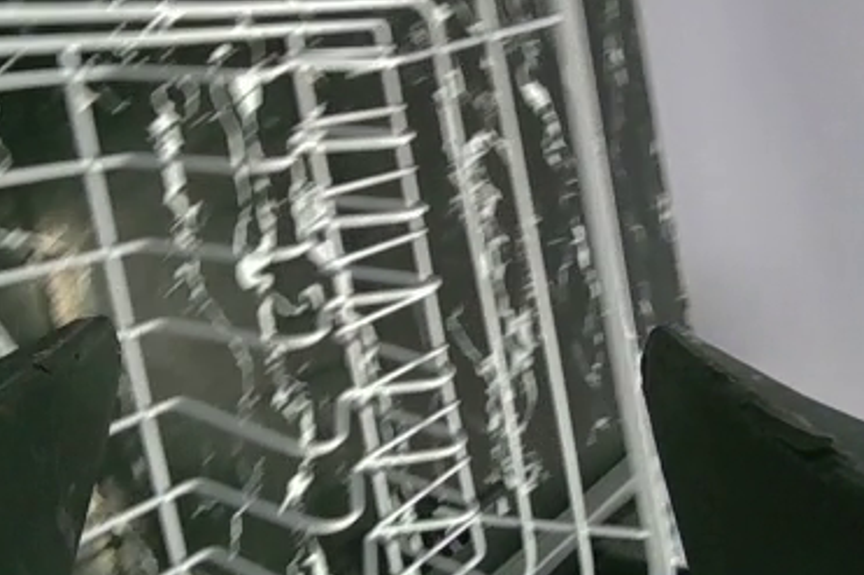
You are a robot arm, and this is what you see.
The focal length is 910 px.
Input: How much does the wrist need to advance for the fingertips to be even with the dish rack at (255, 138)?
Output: Roughly 20.4cm ahead of the tips.
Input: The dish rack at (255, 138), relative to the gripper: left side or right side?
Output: Confirmed: left.
